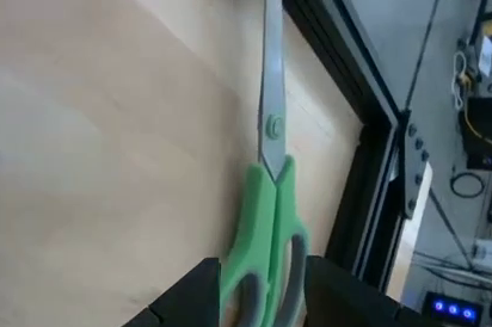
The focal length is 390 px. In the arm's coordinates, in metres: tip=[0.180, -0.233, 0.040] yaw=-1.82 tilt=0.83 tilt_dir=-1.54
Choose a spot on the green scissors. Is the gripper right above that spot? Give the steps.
Green scissors: pixel (259, 258)
Spot straight below the gripper: (156, 247)
Offset right in the image: about 0.047 m
Offset up in the image: about -0.012 m
Image right, in the arm's axes = (cos(yaw), sin(yaw)) = (cos(-1.82), sin(-1.82)) = (-0.247, -0.969)
Image up, in the arm's axes = (-sin(yaw), cos(yaw)) = (0.969, -0.247)
Move = offset right * image right + offset up * image up = 0.047 * (-0.247, -0.969) + (-0.012) * (0.969, -0.247) = (-0.023, -0.043) m
Goal = tip + move = (0.180, -0.233) + (-0.023, -0.043) = (0.157, -0.276) m
Length of the move = sqrt((-0.023)^2 + (-0.043)^2) = 0.049 m
Lined up (within 0.02 m)? 0.049 >= 0.02, so no
